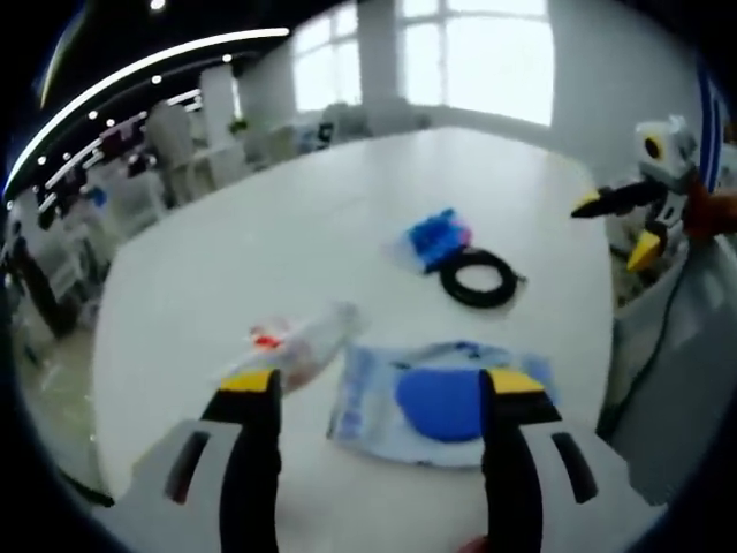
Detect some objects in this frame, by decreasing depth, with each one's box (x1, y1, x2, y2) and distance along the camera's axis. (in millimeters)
- blue plastic package: [405, 209, 471, 273]; 377 mm
- black cable coil: [439, 248, 525, 309]; 329 mm
- clear plastic bag: [215, 302, 362, 394]; 215 mm
- blue and white packet: [327, 341, 557, 468]; 178 mm

